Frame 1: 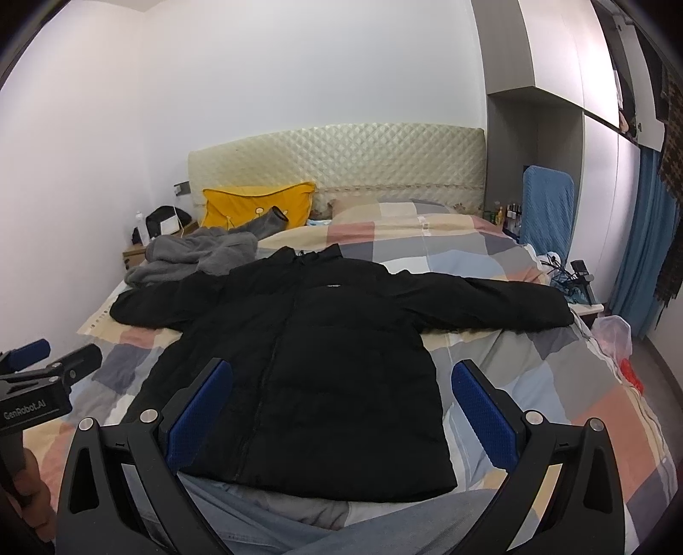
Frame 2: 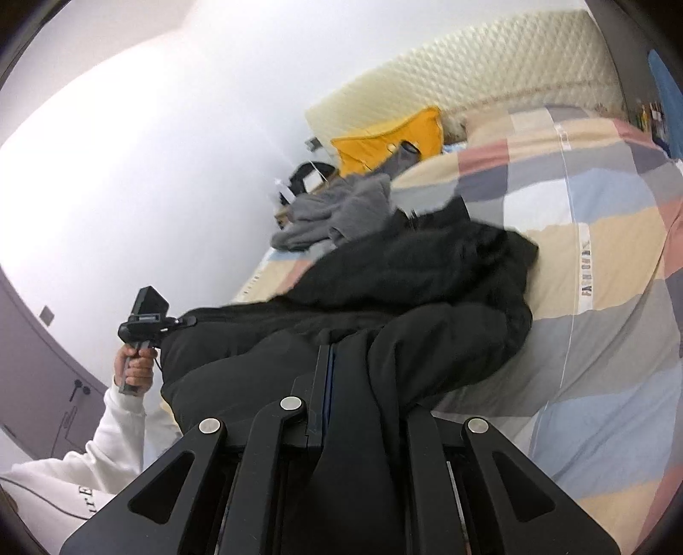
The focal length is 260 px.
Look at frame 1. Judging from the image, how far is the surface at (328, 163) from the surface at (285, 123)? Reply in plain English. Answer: The Euclidean distance from the surface at (328, 163) to the surface at (285, 123) measures 36 centimeters.
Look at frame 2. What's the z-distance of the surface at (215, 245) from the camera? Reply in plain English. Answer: Relative to the camera, the surface at (215, 245) sits at a depth of 152 centimeters.
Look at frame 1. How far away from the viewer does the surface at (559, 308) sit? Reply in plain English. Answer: The surface at (559, 308) appears at a camera distance of 48 centimeters.
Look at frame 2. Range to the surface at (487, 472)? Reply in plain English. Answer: Looking through the camera, the surface at (487, 472) is about 4 centimeters away.
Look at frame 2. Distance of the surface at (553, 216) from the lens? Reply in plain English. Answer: The distance from the camera to the surface at (553, 216) comes out to 41 centimeters.
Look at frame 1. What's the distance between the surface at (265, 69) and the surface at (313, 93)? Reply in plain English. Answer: From the surface at (265, 69) to the surface at (313, 93) it is 34 centimeters.
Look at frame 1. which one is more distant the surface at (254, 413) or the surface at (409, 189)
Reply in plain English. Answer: Between the surface at (254, 413) and the surface at (409, 189), the object deeper in the scene is the surface at (409, 189).
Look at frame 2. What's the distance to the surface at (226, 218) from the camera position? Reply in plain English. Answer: The estimated depth of the surface at (226, 218) from the camera is 157 centimeters.
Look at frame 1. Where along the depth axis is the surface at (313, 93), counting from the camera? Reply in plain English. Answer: The surface at (313, 93) is at a depth of 116 centimeters.
